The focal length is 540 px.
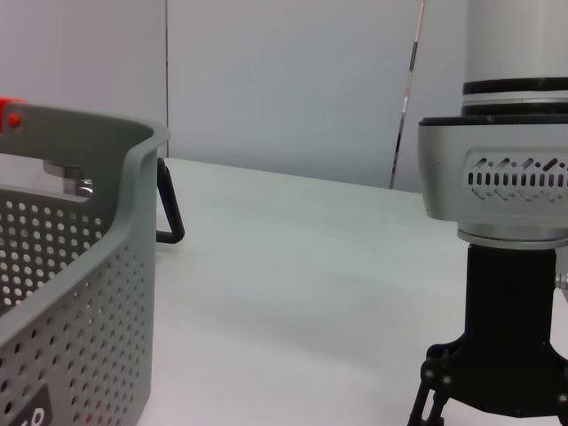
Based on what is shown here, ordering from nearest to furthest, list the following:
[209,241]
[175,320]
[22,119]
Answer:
1. [22,119]
2. [175,320]
3. [209,241]

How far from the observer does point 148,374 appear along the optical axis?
1.189 feet

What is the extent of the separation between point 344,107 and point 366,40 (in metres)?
0.105

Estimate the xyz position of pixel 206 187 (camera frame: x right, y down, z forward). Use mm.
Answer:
(-104, -42, 782)

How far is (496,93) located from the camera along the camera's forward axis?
0.839ft

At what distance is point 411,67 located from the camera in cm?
83.3

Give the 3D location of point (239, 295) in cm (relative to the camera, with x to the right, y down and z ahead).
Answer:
(-3.7, 7.6, 51.5)

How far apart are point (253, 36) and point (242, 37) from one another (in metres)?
0.017

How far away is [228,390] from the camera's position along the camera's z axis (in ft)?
1.302

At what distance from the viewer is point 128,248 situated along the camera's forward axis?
0.961ft

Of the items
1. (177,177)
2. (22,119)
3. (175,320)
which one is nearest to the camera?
(22,119)

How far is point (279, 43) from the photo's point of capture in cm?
84.3

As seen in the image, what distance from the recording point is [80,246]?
384 millimetres

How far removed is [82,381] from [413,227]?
519 mm

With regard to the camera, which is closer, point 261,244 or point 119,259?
point 119,259

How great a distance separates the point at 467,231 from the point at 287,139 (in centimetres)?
64.2

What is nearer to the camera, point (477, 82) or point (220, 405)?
point (477, 82)

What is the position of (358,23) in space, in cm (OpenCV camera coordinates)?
(12.0, -29.1, 82.0)

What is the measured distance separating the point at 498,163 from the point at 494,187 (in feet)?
0.037

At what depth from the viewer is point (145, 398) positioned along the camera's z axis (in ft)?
1.192

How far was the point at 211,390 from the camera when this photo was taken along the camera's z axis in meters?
0.395

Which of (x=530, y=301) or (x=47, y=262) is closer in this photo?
(x=530, y=301)

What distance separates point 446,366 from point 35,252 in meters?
0.290
